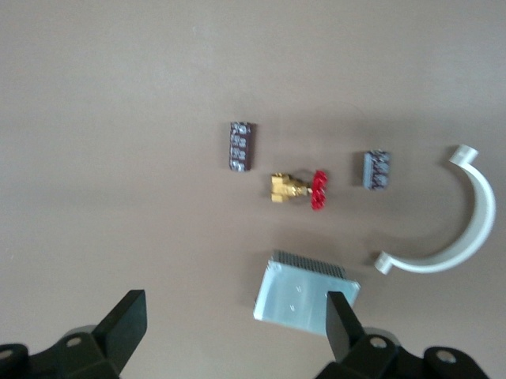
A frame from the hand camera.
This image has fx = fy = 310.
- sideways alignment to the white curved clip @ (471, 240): Right 30.1 cm.
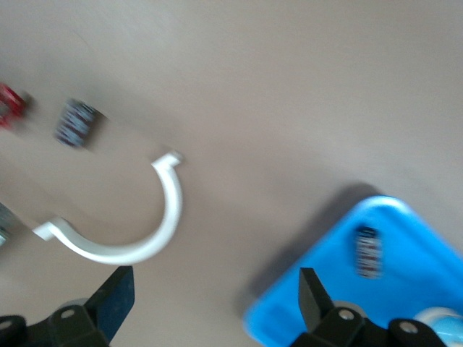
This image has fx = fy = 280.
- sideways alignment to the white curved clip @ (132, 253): Left 11.6 cm.
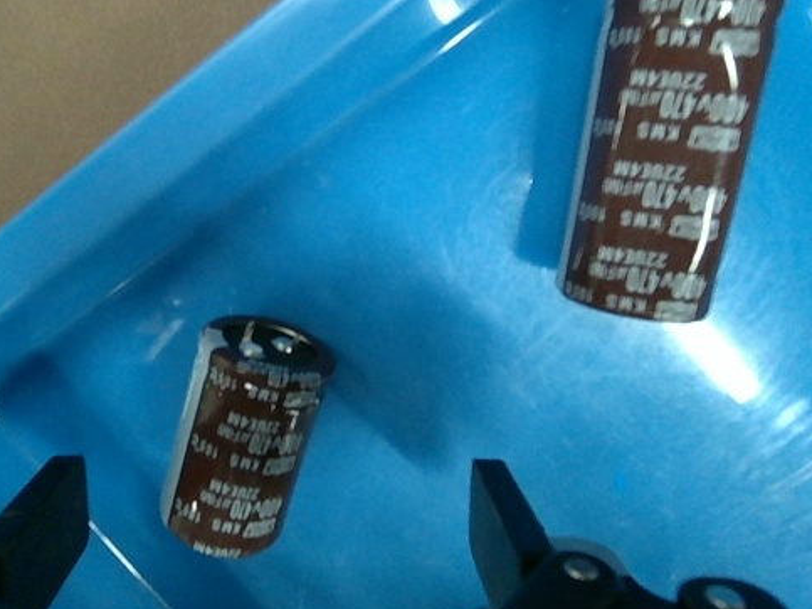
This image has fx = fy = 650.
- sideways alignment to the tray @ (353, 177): Right 1.8 cm.
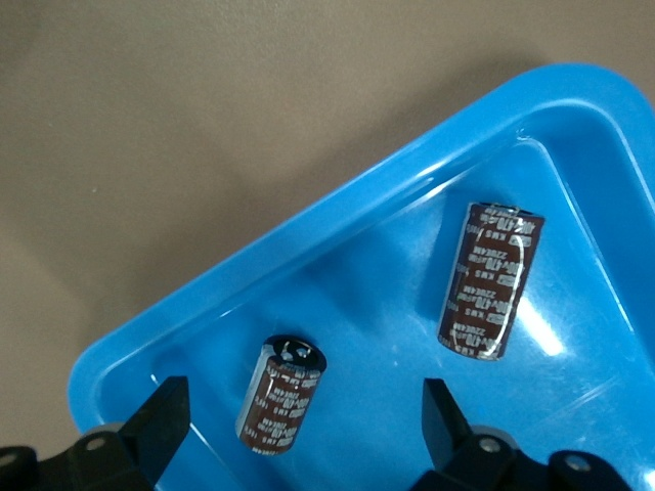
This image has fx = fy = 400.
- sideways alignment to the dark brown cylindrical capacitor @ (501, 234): Right 7.4 cm.
